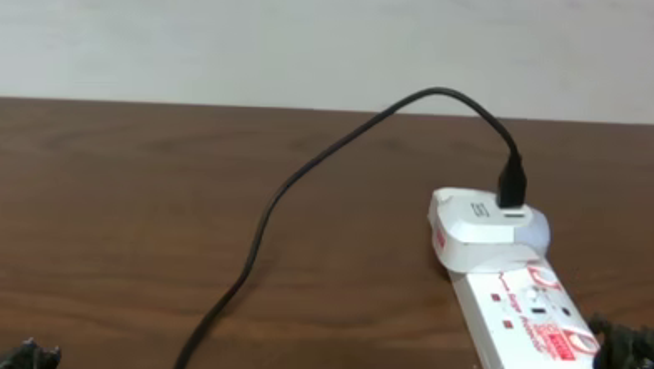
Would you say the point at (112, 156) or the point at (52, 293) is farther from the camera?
The point at (112, 156)
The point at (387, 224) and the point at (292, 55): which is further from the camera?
The point at (292, 55)
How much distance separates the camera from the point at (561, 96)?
24.6 inches
